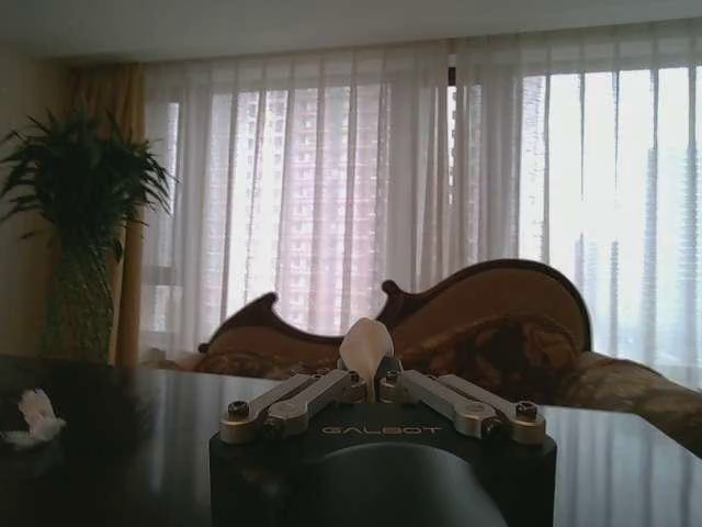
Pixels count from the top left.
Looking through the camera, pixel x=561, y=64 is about 2.34 m away.
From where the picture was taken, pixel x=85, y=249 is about 2.07 m away.
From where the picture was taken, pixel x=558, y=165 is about 2.32 m away.
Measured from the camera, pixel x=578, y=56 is 2.33 m away.
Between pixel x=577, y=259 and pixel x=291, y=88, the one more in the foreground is pixel x=577, y=259.
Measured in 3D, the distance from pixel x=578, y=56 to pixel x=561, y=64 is 0.10 m.
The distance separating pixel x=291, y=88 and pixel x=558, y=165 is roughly 1.62 m.
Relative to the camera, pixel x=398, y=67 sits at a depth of 2.51 m.
